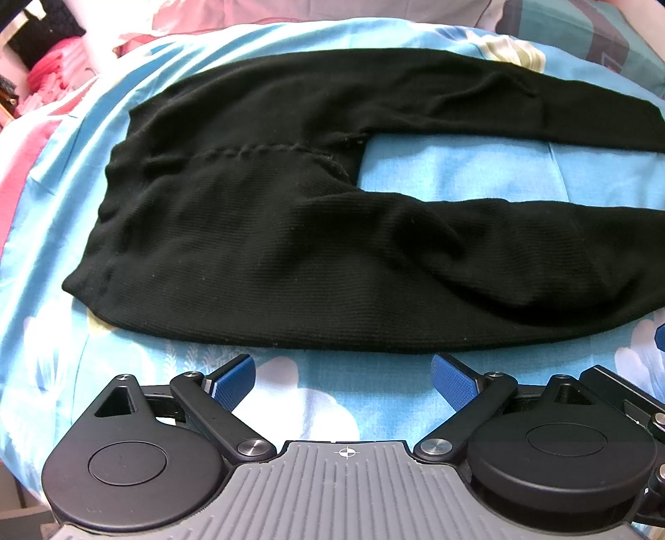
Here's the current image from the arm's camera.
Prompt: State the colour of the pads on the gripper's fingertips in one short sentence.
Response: The pads are blue.

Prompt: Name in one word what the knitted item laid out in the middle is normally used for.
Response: Wearing

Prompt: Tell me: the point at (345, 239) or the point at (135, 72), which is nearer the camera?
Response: The point at (345, 239)

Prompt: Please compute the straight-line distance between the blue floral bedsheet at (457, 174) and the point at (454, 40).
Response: 23.0 cm

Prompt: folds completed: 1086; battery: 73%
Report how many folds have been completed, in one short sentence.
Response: 1086 folds have been completed.

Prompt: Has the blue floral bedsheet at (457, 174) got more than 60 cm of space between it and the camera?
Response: No

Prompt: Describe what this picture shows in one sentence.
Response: A black knitted garment with two long legs or sleeves lies spread out on patterned fabric, with a two-jawed gripper in the foreground.

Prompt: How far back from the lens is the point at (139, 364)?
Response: 20.2 cm

